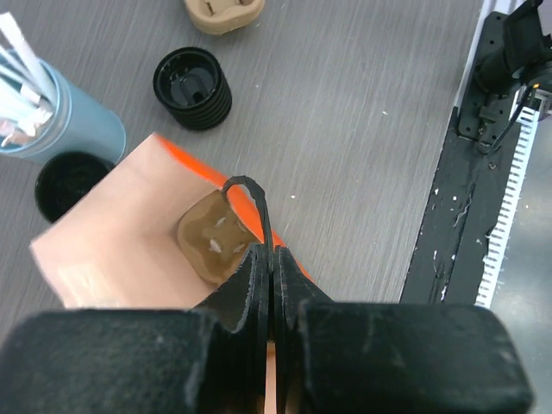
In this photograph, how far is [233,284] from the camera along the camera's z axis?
9.5 centimetres

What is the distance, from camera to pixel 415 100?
505 mm

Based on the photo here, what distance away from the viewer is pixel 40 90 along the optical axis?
0.370 metres

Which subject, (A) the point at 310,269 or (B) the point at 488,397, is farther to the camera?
(A) the point at 310,269

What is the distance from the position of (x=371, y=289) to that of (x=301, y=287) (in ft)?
1.390

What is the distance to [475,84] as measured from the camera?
0.498 metres

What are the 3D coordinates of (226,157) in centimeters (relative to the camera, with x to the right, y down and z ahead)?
(-7.4, -7.5, 49.5)

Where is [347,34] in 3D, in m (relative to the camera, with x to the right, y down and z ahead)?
(0.107, -0.266, 0.511)

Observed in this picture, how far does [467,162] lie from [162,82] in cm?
44.4

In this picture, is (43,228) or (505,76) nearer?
(505,76)

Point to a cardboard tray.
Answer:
(211,246)

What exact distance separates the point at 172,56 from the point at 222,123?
112 mm

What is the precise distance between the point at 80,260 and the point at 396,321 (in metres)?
0.242

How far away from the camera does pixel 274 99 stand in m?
0.502

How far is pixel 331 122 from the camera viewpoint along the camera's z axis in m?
0.501

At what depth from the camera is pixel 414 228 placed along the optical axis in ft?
1.615

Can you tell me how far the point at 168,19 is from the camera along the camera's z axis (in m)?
0.508
